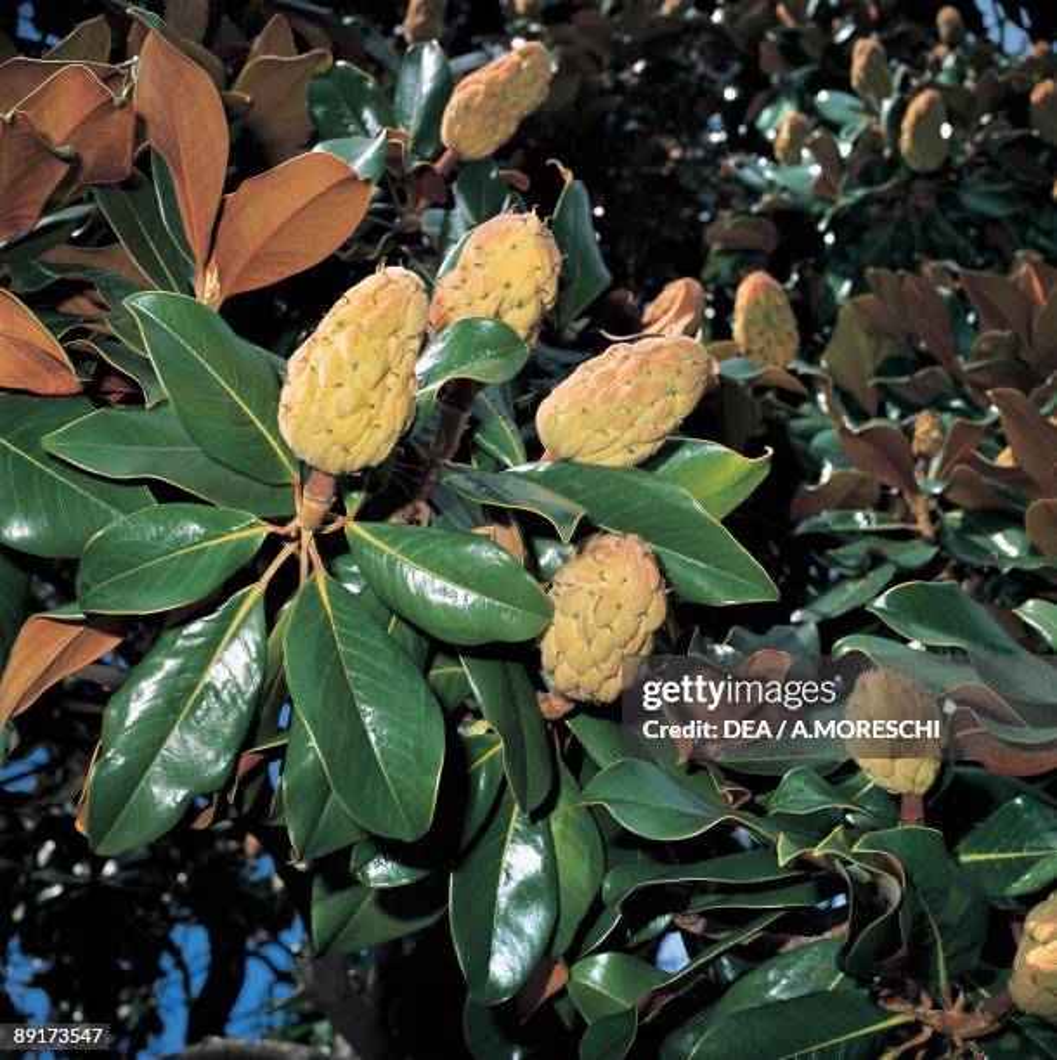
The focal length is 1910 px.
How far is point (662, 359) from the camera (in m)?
0.858
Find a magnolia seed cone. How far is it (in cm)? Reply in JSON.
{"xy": [356, 374], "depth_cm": 77.7}
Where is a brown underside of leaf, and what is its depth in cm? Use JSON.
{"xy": [186, 134], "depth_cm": 92.6}
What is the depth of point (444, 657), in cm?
90.9
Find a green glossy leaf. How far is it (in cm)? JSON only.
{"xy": [177, 723], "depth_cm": 83.5}
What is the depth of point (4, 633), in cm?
87.3
